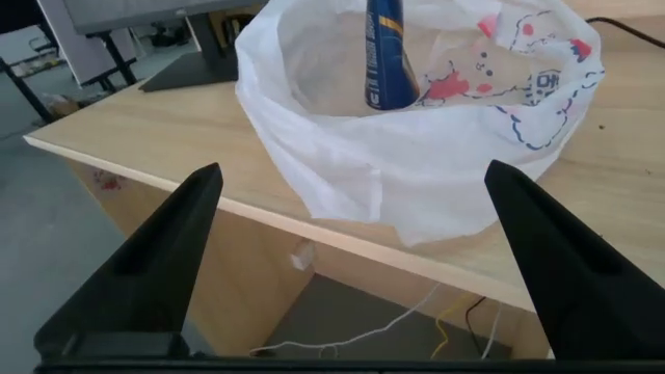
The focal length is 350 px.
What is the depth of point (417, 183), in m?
0.23
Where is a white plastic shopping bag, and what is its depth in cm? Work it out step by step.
Location: (417, 178)
Endpoints: (251, 123), (580, 123)
Apparent span = 580 − 251 = 329 px
True span ≈ 23.3 cm
Depth = focal length × true span ÷ apparent span = 350 × 23.3 ÷ 329 = 24.8 cm
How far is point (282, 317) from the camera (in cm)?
124.9
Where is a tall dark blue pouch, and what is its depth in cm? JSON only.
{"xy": [387, 52], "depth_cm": 30.3}
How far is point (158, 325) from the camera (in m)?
0.08
